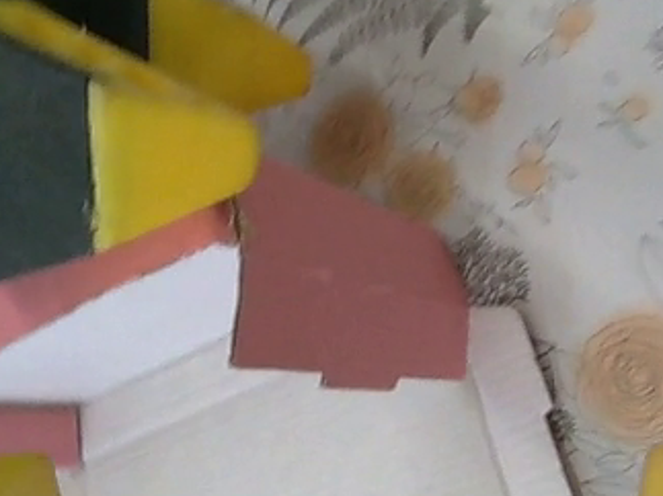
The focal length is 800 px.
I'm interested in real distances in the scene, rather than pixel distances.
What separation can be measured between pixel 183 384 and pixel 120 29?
154 millimetres

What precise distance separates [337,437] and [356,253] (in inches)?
3.98

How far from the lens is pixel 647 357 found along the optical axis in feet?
0.81

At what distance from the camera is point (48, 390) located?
344mm

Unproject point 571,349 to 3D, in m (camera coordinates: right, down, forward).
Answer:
(0.077, 0.032, 0.260)

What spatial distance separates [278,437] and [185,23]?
159mm

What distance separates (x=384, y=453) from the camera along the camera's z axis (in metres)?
0.29

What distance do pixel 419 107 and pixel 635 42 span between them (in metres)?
0.08

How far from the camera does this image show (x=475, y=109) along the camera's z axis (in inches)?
11.77

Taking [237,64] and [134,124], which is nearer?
[134,124]

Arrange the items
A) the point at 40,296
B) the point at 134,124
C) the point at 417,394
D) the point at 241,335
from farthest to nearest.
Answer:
the point at 417,394 > the point at 40,296 > the point at 241,335 > the point at 134,124

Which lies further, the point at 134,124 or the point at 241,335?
the point at 241,335

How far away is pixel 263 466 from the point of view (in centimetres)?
31.5

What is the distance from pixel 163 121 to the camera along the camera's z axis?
0.16 meters

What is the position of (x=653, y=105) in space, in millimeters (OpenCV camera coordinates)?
(107, -48, 262)

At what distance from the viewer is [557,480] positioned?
0.830 ft

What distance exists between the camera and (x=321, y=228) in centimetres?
21.5

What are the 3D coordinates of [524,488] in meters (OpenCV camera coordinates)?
(0.061, 0.076, 0.258)

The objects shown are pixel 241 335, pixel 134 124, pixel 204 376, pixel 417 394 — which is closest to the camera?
pixel 134 124

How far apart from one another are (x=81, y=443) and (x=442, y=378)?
0.623ft

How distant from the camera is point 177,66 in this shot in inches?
10.61

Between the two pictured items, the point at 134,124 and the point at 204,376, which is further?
the point at 204,376
